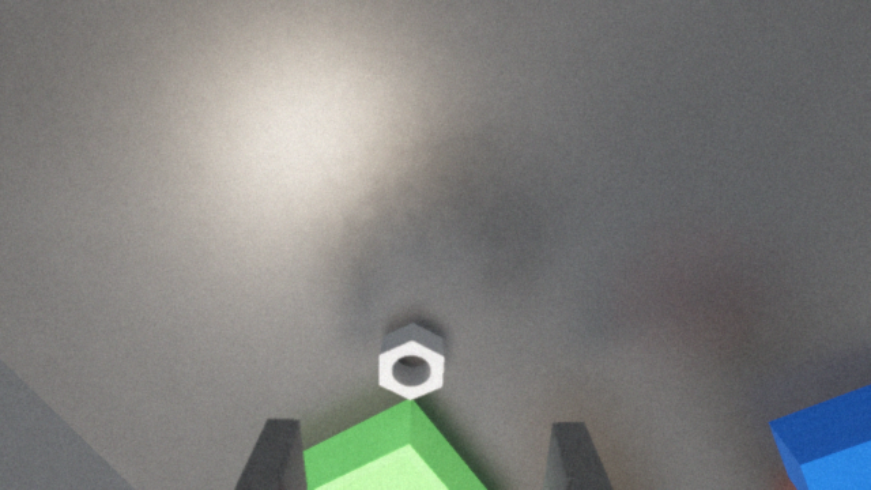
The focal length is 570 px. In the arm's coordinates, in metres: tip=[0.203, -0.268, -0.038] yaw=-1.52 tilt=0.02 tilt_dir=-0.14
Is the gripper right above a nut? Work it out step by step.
Nut: at (411, 374)
Spot straight below the gripper: (427, 343)
Offset right in the image ≈ -0.005 m
Offset up in the image ≈ -0.009 m
Image right, in the arm's axes = (cos(yaw), sin(yaw)) = (cos(-1.52), sin(-1.52)) = (0.051, -0.999)
Image up, in the arm's axes = (-sin(yaw), cos(yaw)) = (0.999, 0.051)
Move = offset right × image right + offset up × image up = -0.005 × (0.051, -0.999) + (-0.009) × (0.999, 0.051) = (-0.009, 0.005) m
Goal = tip + move = (0.203, -0.268) + (-0.009, 0.005) = (0.194, -0.263) m
Length of the move = √((-0.009)² + 0.005²) = 0.010 m
Lined up (within 0.02 m)? 0.010 < 0.02, so yes
